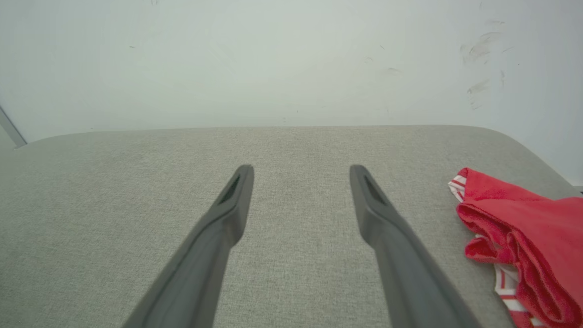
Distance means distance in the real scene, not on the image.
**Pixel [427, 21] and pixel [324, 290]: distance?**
56.3 centimetres

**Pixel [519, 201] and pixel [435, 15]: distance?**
42.8 centimetres

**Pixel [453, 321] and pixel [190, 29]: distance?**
68.7 centimetres

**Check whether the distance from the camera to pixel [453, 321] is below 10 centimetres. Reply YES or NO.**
YES

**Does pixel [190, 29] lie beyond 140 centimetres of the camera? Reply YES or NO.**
NO

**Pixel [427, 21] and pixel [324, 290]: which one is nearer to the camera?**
pixel [324, 290]

